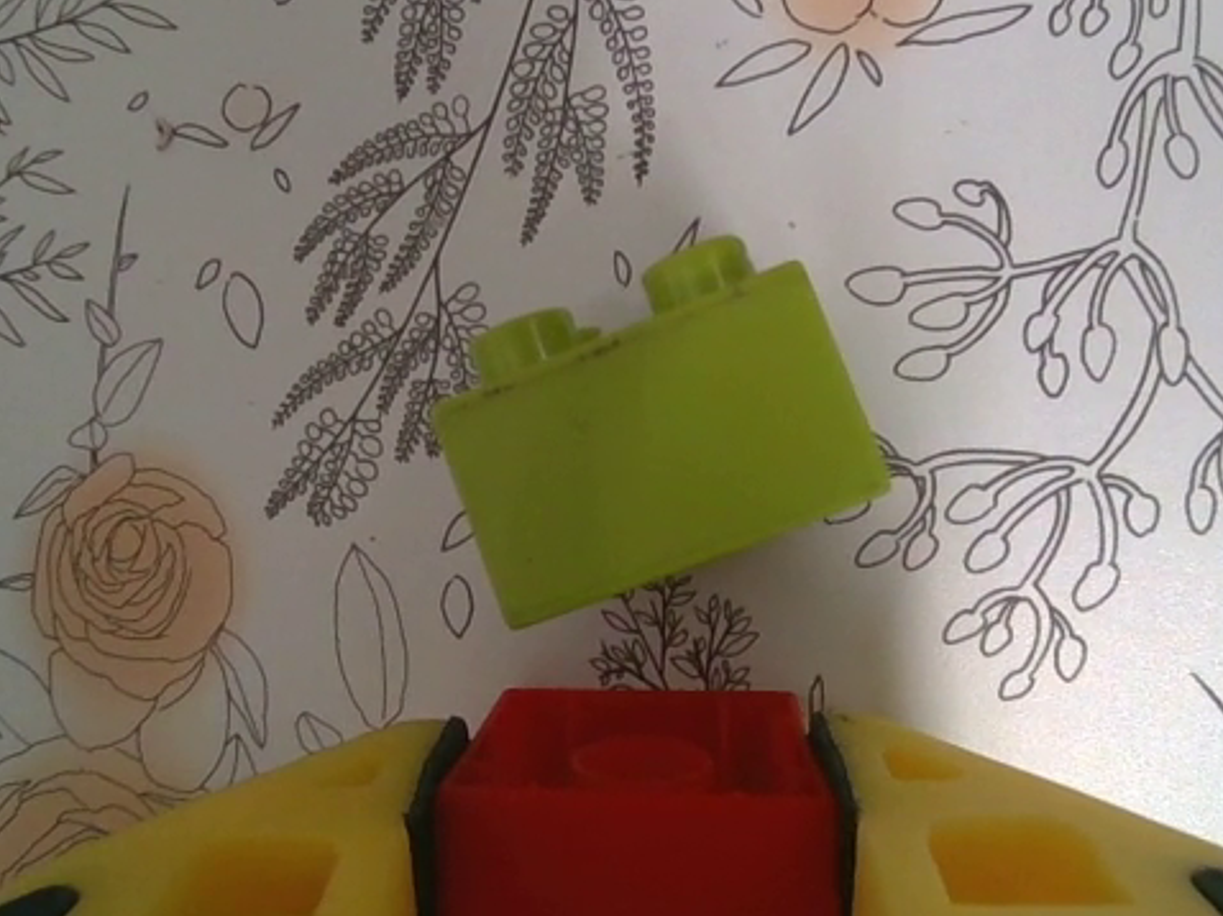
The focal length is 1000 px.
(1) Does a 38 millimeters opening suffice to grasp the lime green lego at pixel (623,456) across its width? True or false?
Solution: True.
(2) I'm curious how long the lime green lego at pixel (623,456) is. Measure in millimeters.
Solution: I'd put the lime green lego at pixel (623,456) at 31 millimeters.
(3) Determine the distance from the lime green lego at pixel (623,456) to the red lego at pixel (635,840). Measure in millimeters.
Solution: Around 29 millimeters.
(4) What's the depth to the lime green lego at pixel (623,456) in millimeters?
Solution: About 77 millimeters from the camera.
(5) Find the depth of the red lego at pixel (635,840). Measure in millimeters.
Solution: 76 millimeters, roughly.
